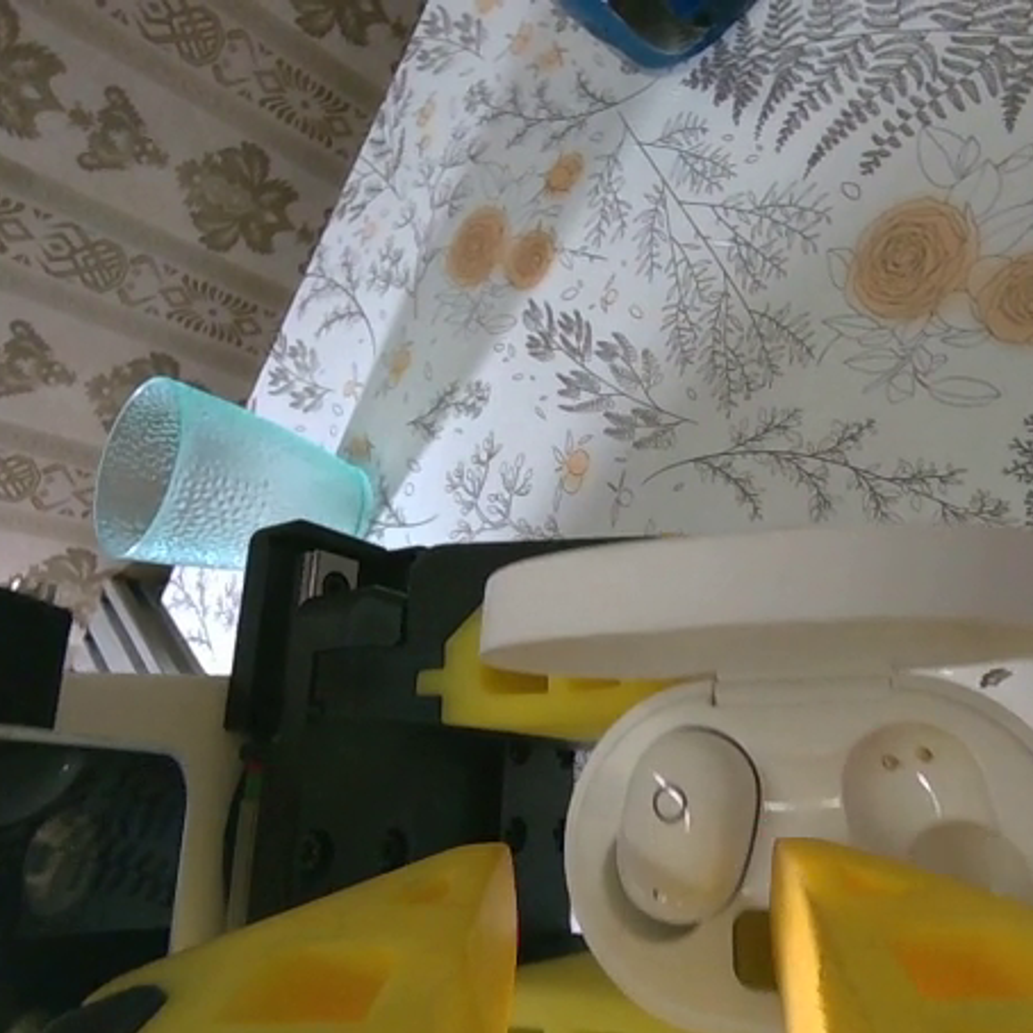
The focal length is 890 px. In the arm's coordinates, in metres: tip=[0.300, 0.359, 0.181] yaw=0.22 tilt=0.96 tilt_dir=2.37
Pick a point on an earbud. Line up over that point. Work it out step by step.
Earbud: pixel (695, 795)
Going straight down, the gripper lands at: (685, 880)
Error right in the picture ≈ 0.002 m
Error up in the picture ≈ 0.010 m
Picture right, in the arm's axes = (cos(yaw), sin(yaw)) = (cos(0.22), sin(0.22)) = (0.976, 0.218)
Picture up, in the arm's axes = (-sin(yaw), cos(yaw)) = (-0.218, 0.976)
Move = error right × picture right + error up × picture up = 0.002 × (0.976, 0.218) + 0.010 × (-0.218, 0.976) = (0.000, 0.010) m
Target = tip + move = (0.300, 0.359) + (0.000, 0.010) = (0.300, 0.369) m
Distance to move = √(0.000² + 0.010²) = 0.010 m
Lined up before the move (within 0.02 m)? 0.010 < 0.02, so yes
